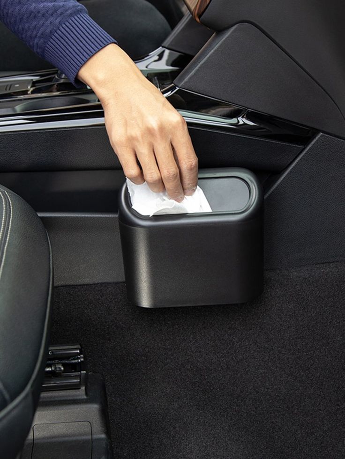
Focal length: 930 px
distance camera to the white tissue - 3.9 feet.
pixel column 180, row 90 distance from lens - 4.0 feet.
the black trash bin range from camera - 4.0 feet.
the bin lid z-depth - 4.1 feet.
sensor-to-pixel column 22, row 241 distance - 3.6 feet.
